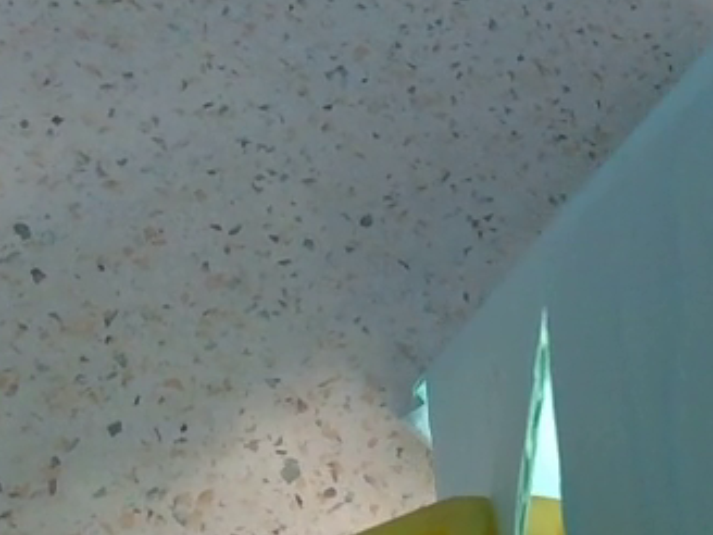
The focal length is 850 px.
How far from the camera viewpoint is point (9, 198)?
213mm

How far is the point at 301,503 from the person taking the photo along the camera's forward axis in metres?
0.192

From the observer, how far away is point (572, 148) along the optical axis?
8.91 inches

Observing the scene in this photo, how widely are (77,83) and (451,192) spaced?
0.098 m

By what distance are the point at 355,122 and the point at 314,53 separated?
2.4cm

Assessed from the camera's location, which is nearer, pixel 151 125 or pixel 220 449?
pixel 220 449

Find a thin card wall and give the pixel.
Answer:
[524,429]

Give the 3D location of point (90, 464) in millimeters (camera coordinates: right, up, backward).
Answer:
(-56, -42, -193)

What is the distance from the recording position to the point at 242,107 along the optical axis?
225 mm

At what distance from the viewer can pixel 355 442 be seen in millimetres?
197

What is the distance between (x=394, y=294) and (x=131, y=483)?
71mm

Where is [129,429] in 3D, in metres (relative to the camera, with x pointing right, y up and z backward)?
(-0.049, -0.035, -0.196)

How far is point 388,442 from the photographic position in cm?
19.7

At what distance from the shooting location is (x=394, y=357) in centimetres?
20.4

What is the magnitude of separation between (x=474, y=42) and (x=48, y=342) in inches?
5.27

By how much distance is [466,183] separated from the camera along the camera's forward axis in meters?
0.221

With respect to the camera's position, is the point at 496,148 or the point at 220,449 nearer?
the point at 220,449

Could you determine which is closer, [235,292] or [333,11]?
[235,292]
